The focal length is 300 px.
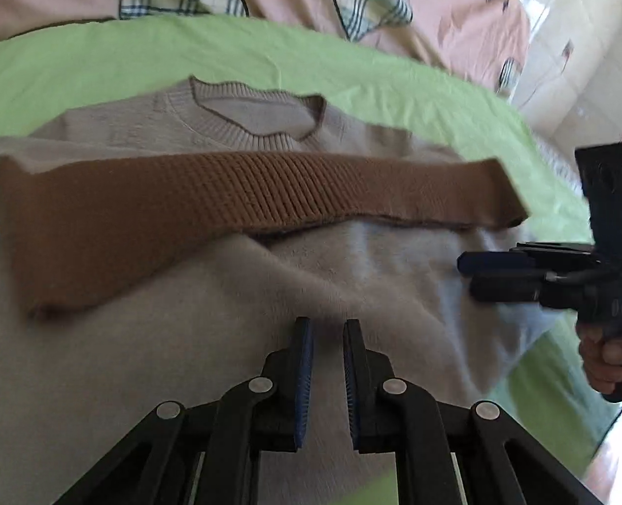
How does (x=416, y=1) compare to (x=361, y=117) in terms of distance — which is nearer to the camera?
(x=361, y=117)

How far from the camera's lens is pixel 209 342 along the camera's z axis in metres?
0.128

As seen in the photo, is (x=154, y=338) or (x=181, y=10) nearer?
(x=154, y=338)

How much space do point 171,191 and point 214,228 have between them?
31 millimetres

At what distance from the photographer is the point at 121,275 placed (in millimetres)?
126

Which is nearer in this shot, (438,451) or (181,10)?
(438,451)

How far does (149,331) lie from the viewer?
0.123m

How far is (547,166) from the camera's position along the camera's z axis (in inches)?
23.48

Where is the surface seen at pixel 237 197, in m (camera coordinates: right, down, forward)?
(-0.040, -0.029, 0.158)

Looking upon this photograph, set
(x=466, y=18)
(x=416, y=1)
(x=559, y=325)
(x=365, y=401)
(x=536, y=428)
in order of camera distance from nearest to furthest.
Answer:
1. (x=365, y=401)
2. (x=536, y=428)
3. (x=559, y=325)
4. (x=416, y=1)
5. (x=466, y=18)

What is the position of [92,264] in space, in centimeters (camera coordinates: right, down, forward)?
(-10.3, 0.6, 11.6)

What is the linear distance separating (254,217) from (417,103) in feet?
1.351

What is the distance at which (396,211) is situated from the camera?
189 millimetres

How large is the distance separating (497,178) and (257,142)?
0.702 ft

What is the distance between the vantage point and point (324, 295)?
0.143 m

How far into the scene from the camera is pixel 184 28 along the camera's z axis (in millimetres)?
290

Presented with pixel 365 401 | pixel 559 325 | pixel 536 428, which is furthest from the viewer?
pixel 559 325

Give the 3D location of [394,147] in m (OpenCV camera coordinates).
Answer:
(0.094, -0.120, 0.322)

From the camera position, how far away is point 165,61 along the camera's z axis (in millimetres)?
253

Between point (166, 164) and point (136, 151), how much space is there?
0.205 feet

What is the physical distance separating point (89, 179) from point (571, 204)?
77.9cm

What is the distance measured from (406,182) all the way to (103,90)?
0.907 ft

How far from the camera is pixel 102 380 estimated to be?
106 millimetres
